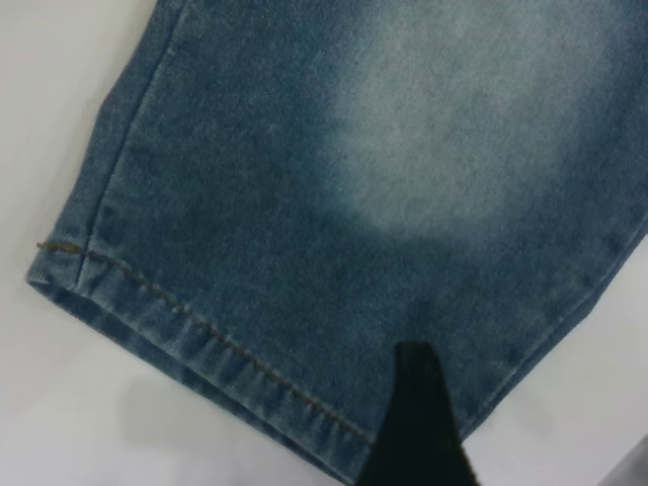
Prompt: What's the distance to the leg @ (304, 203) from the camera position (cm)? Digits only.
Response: 25

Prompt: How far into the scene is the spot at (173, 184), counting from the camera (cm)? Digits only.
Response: 24

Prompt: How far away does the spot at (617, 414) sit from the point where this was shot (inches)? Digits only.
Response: 11

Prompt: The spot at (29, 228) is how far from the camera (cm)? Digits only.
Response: 24

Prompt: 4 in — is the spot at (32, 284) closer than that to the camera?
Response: No.

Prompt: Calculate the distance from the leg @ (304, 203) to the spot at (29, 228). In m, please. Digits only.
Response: 0.10

